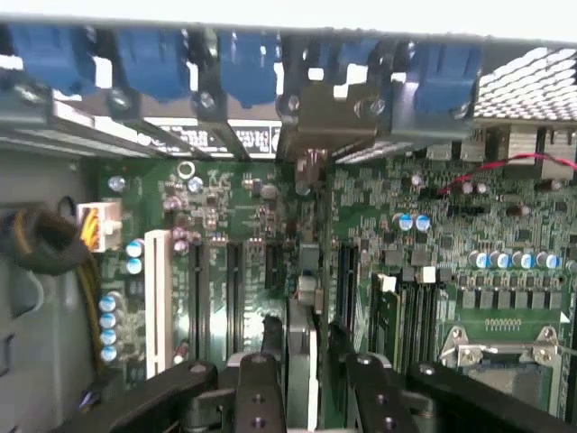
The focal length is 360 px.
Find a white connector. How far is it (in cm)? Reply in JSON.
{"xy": [157, 239], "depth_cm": 18.1}
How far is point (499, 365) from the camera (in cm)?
20.7
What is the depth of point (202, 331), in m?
0.197
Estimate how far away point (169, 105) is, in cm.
8.3
